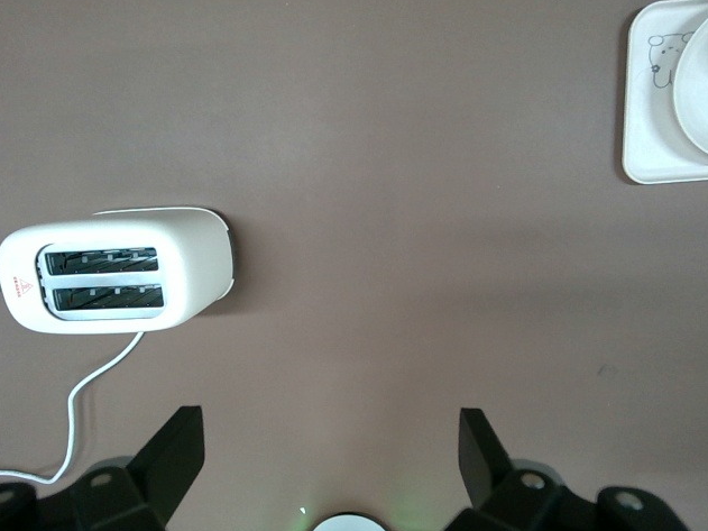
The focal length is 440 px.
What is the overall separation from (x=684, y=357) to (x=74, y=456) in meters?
0.966

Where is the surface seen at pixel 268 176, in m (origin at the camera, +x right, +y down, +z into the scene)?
(-0.118, -0.123, 0.605)

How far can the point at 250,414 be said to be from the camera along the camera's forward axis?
0.680m

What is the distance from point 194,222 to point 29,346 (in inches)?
15.05

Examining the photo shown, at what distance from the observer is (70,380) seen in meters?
0.684

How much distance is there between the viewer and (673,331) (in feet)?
2.023

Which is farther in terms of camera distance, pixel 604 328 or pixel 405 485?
pixel 405 485

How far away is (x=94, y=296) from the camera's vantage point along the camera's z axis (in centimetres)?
54.7

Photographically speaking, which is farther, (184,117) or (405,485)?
(405,485)

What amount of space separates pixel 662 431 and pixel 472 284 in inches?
14.79

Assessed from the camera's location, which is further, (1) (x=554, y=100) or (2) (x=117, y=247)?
(1) (x=554, y=100)

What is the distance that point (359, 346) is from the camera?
2.124 ft

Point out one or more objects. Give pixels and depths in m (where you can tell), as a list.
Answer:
- plate (700, 91)
- tray (647, 130): 0.562 m

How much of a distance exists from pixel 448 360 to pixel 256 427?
1.043 feet

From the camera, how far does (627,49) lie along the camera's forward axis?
0.547m

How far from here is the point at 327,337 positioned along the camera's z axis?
647 millimetres

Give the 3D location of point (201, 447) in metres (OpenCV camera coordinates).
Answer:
(-0.057, 0.068, 0.161)

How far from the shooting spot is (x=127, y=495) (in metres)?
0.103
